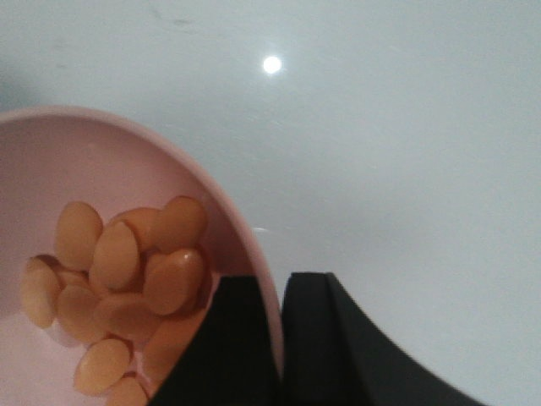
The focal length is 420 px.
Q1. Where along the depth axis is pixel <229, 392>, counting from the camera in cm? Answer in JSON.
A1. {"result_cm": 7.5}

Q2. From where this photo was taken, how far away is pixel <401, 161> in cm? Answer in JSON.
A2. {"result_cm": 24.5}

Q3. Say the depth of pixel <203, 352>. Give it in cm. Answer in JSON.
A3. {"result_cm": 8.7}

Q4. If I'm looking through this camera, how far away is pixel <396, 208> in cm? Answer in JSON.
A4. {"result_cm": 24.0}

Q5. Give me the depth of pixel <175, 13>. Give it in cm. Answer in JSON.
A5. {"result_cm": 29.4}

